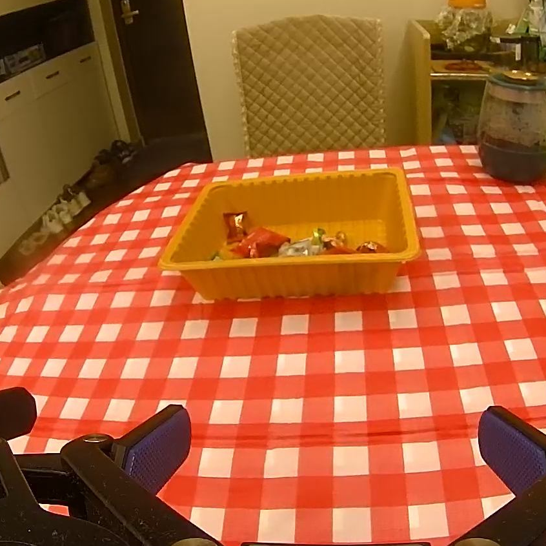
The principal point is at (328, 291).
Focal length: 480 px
Give me the signed offset of the dark jar from the camera along each of the axes x right, y down, z forward, in millimeters. [275, -252, 660]
